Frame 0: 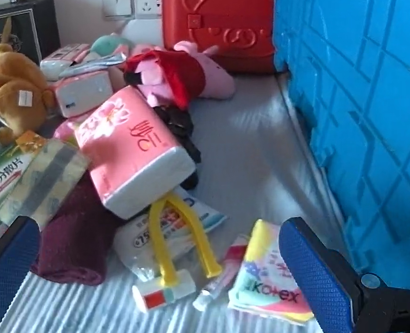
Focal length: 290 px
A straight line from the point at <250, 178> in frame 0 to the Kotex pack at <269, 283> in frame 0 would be 6 inches long.
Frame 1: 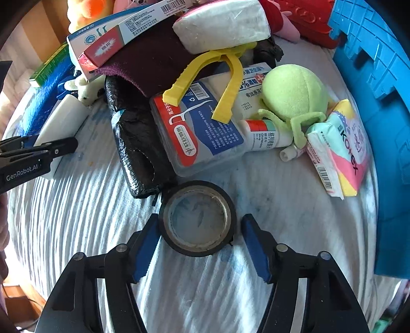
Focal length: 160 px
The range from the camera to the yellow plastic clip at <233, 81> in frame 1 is 5 inches.
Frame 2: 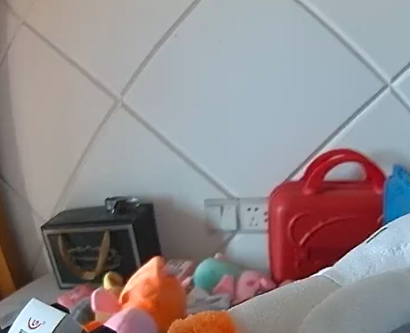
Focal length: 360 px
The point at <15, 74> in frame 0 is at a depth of 14 inches.
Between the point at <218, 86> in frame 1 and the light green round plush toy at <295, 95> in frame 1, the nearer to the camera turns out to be the light green round plush toy at <295, 95> in frame 1.
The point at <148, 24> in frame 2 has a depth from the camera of 30 inches.
